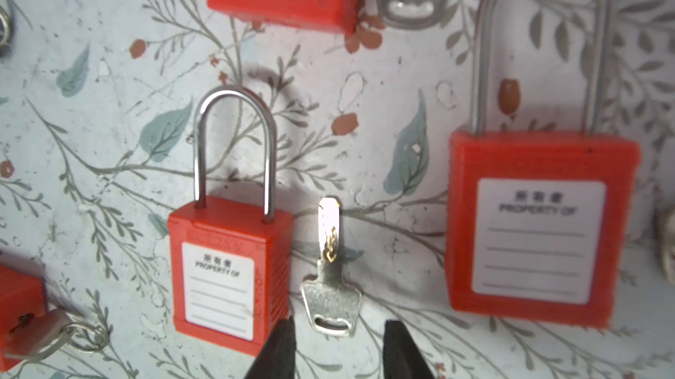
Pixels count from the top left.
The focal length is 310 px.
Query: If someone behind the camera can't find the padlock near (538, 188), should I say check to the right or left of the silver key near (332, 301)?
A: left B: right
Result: B
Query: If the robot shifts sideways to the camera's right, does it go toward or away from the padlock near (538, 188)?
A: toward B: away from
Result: A
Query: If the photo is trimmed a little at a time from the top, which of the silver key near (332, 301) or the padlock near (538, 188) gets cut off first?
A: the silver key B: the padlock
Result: B
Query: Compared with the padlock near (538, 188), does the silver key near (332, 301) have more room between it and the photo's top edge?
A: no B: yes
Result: B
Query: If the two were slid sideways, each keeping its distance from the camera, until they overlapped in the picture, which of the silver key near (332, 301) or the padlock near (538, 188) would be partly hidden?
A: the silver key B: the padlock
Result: A
